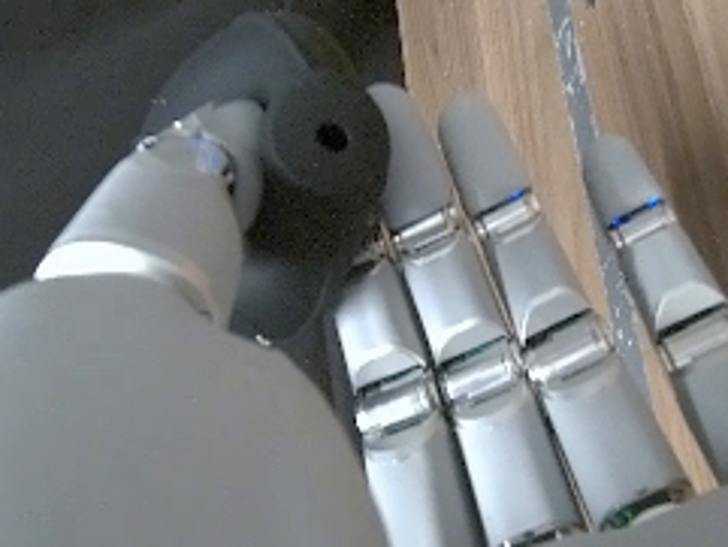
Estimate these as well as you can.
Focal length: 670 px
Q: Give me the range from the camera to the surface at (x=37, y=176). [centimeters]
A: approximately 57.4 centimeters
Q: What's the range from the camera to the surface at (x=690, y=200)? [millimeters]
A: approximately 216 millimeters
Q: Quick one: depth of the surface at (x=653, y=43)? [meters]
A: approximately 0.240 meters
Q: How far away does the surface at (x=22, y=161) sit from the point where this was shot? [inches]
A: approximately 22.8 inches
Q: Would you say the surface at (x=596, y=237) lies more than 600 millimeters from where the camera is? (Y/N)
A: N
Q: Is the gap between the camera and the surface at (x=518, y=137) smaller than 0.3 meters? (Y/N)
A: N
